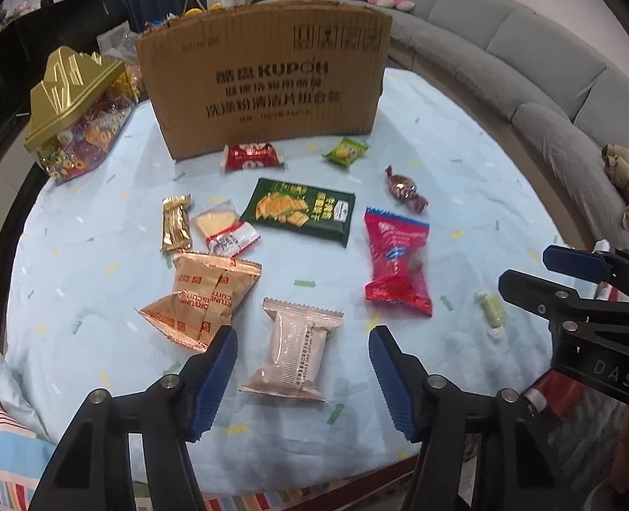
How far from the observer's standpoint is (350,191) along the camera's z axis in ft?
0.779

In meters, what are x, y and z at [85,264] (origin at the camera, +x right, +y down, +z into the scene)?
(-0.221, 0.007, 0.186)

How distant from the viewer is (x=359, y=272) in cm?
19.5

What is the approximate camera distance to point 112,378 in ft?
0.459

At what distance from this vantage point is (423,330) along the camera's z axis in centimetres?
17.3

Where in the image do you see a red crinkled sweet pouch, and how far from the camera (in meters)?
(397, 263), 0.168 meters

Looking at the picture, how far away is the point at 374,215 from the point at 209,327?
0.443 feet

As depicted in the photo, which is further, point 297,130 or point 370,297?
point 297,130

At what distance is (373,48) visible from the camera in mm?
188

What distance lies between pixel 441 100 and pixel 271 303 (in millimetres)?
436

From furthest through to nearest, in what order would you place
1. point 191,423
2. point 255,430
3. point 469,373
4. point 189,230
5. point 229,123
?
point 229,123
point 189,230
point 469,373
point 255,430
point 191,423

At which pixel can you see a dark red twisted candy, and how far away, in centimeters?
(405,187), 22.6 centimeters

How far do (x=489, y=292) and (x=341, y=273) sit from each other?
0.426 feet

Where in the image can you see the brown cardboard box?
[262, 82]

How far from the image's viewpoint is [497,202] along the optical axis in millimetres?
245

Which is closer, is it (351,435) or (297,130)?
(351,435)

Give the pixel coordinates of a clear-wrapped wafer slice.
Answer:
[225,227]

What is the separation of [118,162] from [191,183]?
0.142 metres

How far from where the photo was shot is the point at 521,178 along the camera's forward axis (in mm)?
276

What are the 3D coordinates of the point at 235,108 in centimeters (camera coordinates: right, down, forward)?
(-7.4, -14.2, 22.0)

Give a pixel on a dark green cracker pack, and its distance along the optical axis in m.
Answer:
(300, 210), 0.208 m

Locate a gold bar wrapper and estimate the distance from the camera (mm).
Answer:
(176,224), 204 mm

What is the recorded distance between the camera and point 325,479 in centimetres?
12.1
